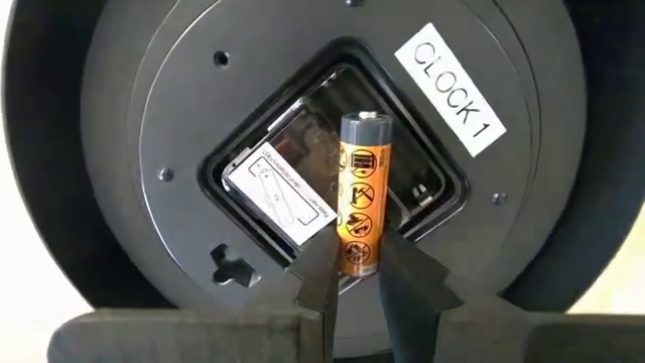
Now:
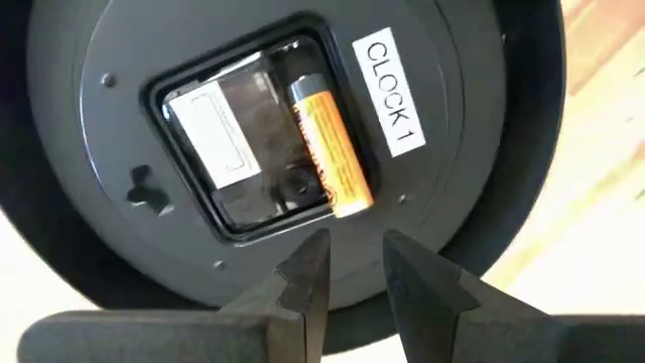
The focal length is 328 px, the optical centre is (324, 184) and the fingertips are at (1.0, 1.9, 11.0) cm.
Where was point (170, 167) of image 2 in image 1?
[246, 238]
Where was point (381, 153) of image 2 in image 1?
[458, 156]
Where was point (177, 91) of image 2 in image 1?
[232, 163]
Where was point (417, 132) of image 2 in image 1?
[494, 122]
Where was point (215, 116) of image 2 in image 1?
[275, 175]
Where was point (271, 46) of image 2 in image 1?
[309, 88]
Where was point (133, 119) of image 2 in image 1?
[199, 203]
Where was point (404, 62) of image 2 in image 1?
[457, 54]
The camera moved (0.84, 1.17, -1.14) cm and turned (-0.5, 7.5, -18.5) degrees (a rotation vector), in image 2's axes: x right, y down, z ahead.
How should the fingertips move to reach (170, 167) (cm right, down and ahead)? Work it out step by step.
In image 1: (246, 238)
Lens distortion: small
Without the rotation = (246, 238) rotated by (0.5, -7.5, 18.5) degrees = (186, 202)
Disparity in y = 202 - 167 = 35 px
Pixels from centre = 202 - 184 = 18 px
Depth = (focal length * move down - pixels from centre * move ahead) / disparity = (328 * 1.17 - 18 * (-1.14)) / 35 = (383.76 - (-20.52)) / 35 = 404.28 / 35 = 11.6 cm
Right of the camera = (x - centre x) * depth / focal length = (170 - 324) * 11.6 / 328 = -5.4 cm
Down from the camera = (y - centre y) * depth / focal length = (167 - 184) * 11.6 / 328 = -0.6 cm
From the fingertips = (right, down, depth) - fingertips = (-5.4, -0.6, 11.6) - (1.0, 1.9, 11.0) = (-6.4, -2.5, 0.6) cm
Between the fingers? no
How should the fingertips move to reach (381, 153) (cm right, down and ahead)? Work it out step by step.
In image 1: (458, 156)
Lens distortion: small
Without the rotation = (458, 156) rotated by (0.5, -7.5, 18.5) degrees = (413, 190)
Disparity in y = 190 - 153 = 37 px
Pixels from centre = 190 - 184 = 6 px
Depth = (focal length * move down - pixels from centre * move ahead) / disparity = (328 * 1.17 - 6 * (-1.14)) / 37 = (383.76 - (-6.84)) / 37 = 390.6 / 37 = 10.6 cm
Right of the camera = (x - centre x) * depth / focal length = (381 - 324) * 10.6 / 328 = 1.8 cm
Down from the camera = (y - centre y) * depth / focal length = (153 - 184) * 10.6 / 328 = -1.0 cm
From the fingertips = (right, down, depth) - fingertips = (1.8, -1.0, 10.6) - (1.0, 1.9, 11.0) = (0.8, -2.9, -0.4) cm
Between the fingers? no
